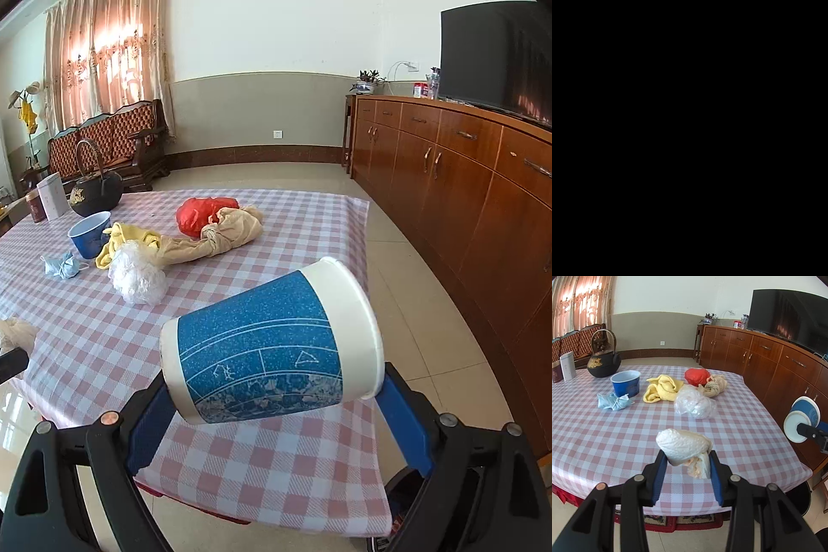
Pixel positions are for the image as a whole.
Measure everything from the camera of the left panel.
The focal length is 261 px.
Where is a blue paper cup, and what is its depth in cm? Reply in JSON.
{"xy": [271, 350], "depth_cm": 9.4}
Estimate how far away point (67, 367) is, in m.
0.197
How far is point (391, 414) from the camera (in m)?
0.086
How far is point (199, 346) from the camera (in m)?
0.097
